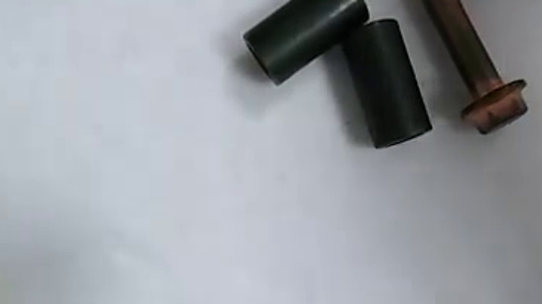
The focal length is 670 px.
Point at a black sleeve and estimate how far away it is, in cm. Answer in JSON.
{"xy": [303, 24], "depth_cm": 19.2}
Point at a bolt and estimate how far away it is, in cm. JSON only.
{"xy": [452, 12], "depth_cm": 19.8}
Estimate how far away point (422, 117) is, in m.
0.197
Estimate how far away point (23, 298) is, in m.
0.205
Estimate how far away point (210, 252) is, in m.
0.205
